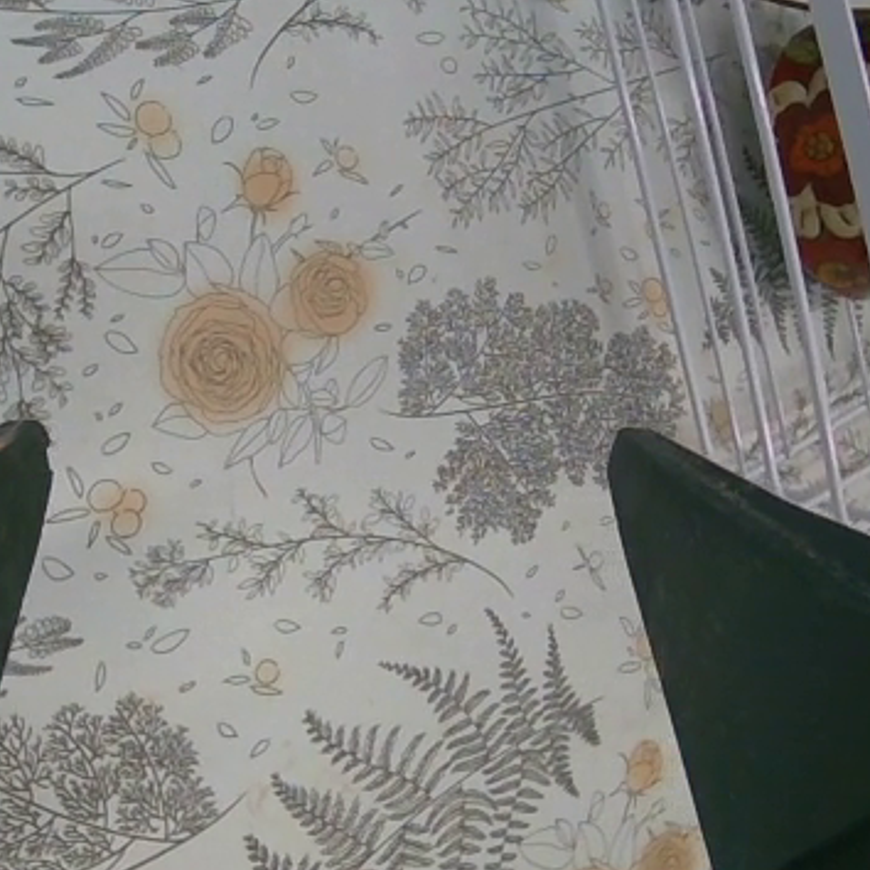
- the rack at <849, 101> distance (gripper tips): 19.3cm
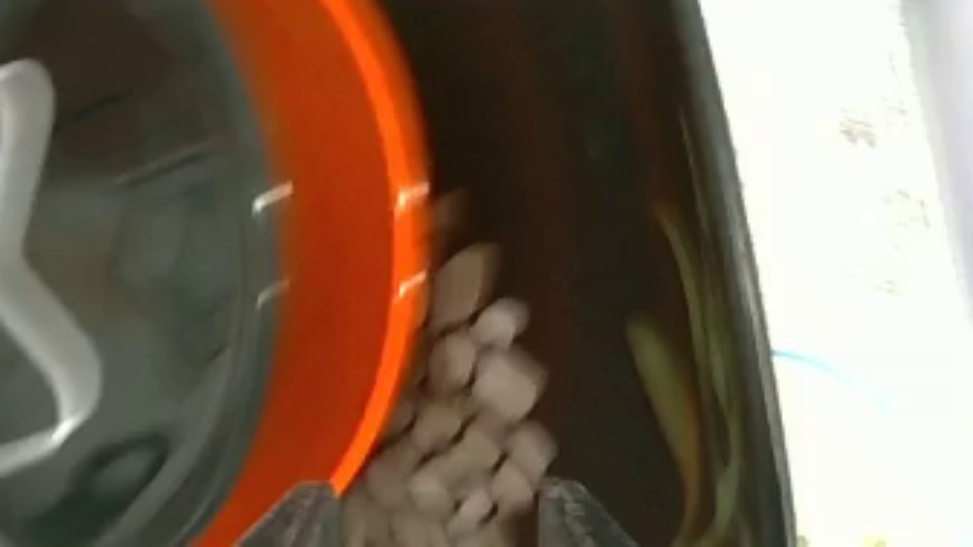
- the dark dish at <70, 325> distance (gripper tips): 12.7cm
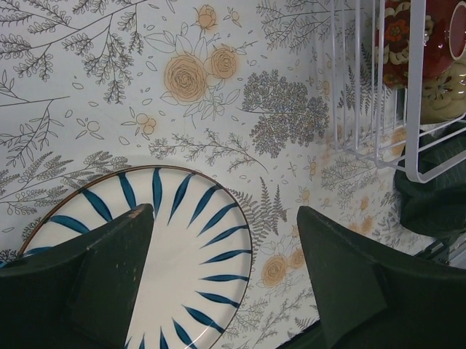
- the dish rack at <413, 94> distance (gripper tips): 19.4cm
